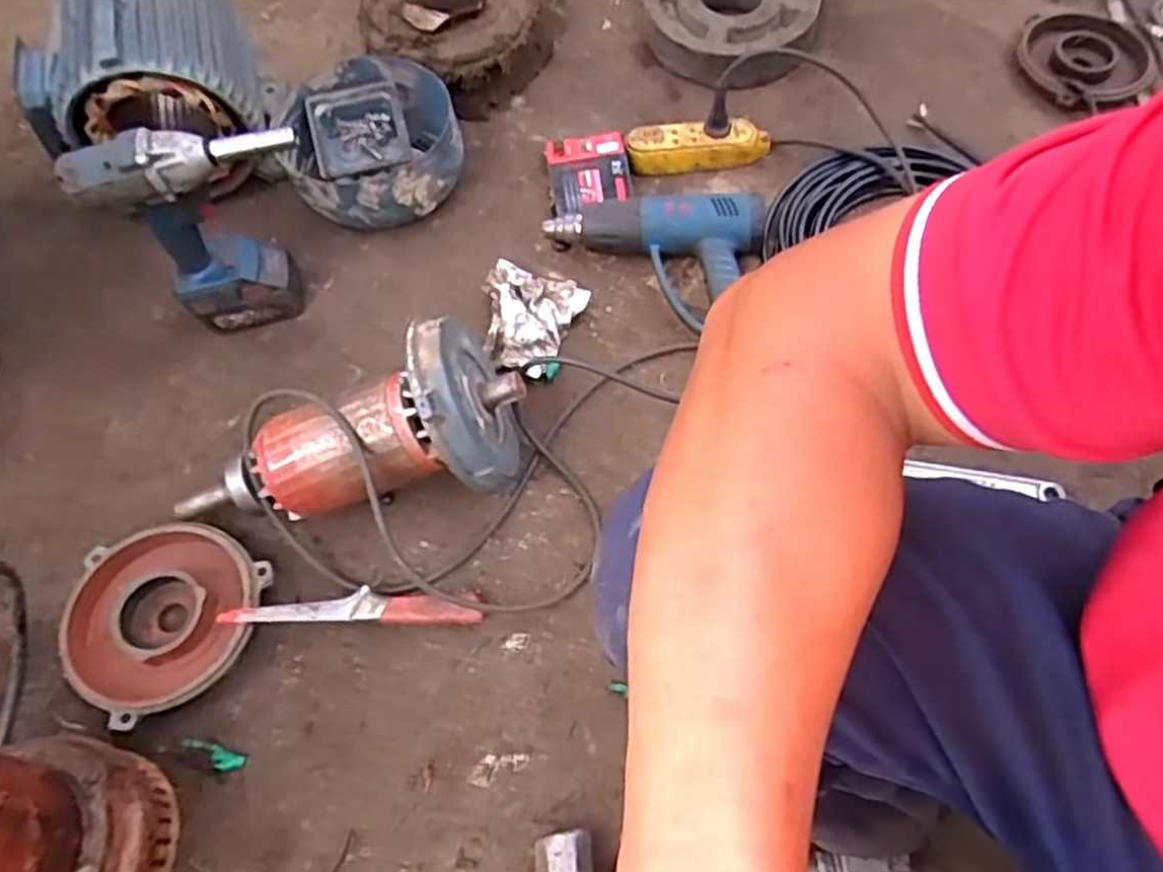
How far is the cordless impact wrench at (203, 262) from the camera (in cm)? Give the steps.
Edge pixels: (78, 149), (294, 148)
Physical size parallel to the image plane ≈ 23.4 cm
Size in the image = √((294 - 78)² + (149 - 148)²) = 216 px
Focal length ≈ 780 px
Depth = focal length × physical size / size in the image = 780 × 23.4 / 216 = 84.5 cm
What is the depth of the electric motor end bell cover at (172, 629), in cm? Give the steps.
Edge pixels: (57, 630), (252, 630)
Physical size parallel to the image plane ≈ 19.2 cm
Size in the image = 252 - 57 = 195 px
Depth = focal length × physical size / size in the image = 780 × 19.2 / 195 = 76.8 cm
